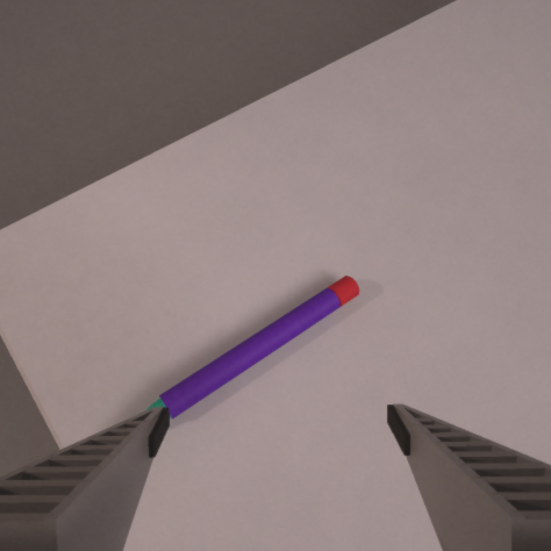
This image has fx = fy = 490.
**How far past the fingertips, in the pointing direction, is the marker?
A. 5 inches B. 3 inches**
B

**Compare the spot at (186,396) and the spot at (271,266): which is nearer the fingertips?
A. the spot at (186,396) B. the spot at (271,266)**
A

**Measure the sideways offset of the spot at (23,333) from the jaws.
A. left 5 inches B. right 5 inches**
A

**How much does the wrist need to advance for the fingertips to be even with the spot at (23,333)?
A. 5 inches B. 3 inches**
B

